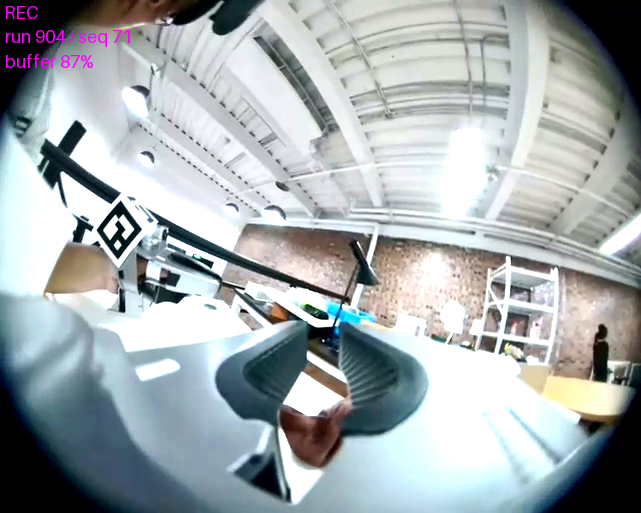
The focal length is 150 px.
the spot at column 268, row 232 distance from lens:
500 centimetres
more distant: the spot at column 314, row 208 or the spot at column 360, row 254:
the spot at column 314, row 208
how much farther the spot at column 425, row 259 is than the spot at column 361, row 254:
162 centimetres
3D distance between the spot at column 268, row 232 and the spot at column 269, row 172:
247 centimetres
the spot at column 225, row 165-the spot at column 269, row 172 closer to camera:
the spot at column 269, row 172
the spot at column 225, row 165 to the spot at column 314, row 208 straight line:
287 centimetres
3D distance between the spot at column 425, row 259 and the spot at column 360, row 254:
229 centimetres
